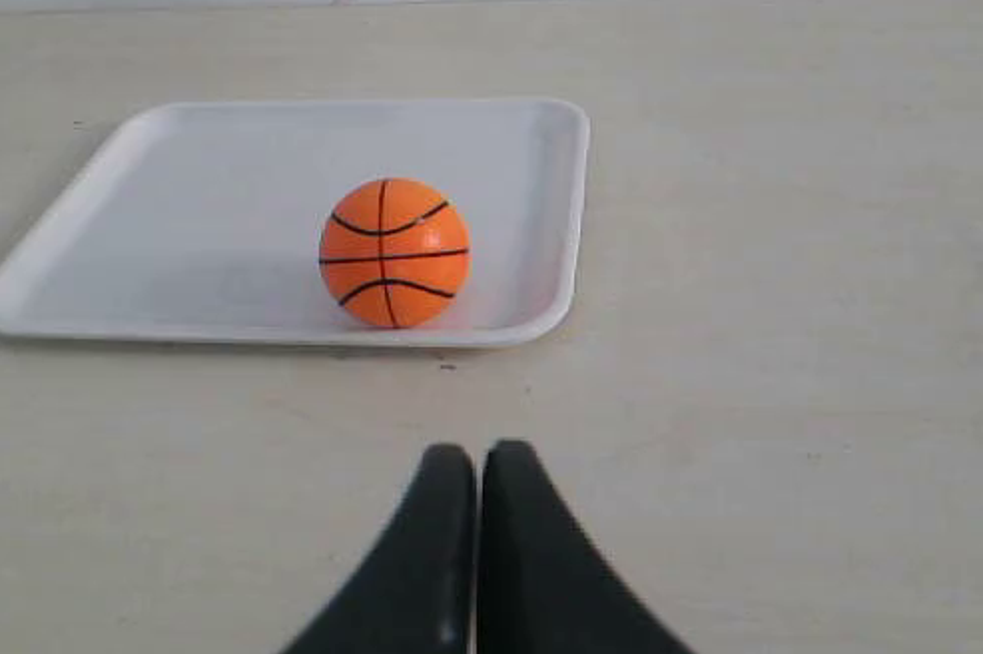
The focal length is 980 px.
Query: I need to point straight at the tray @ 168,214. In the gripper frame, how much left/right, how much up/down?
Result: 15.4 cm to the left; 8.2 cm down
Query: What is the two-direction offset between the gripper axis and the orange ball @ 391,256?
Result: 3.2 cm to the left; 5.9 cm down
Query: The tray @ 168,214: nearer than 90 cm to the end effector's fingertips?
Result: yes
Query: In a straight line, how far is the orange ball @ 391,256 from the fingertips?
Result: 25.5 cm
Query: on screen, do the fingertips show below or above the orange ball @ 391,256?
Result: below
